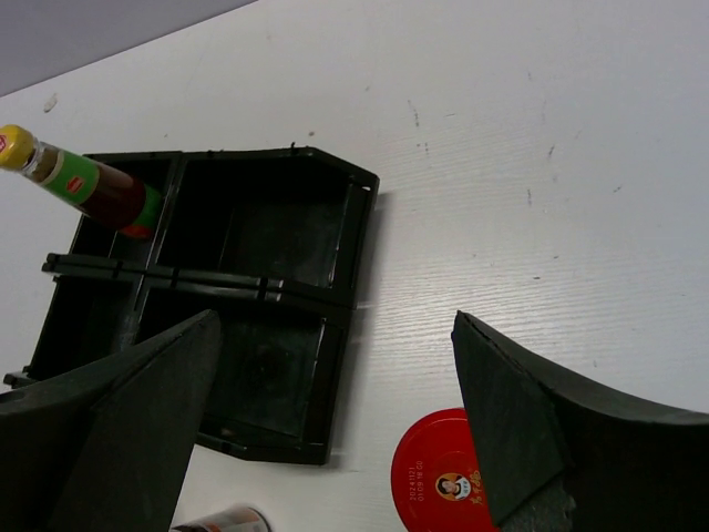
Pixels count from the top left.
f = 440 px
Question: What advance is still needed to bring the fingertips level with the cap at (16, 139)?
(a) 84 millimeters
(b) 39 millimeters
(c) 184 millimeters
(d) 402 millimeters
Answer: c

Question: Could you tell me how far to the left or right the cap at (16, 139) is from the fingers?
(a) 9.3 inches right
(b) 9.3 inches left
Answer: b

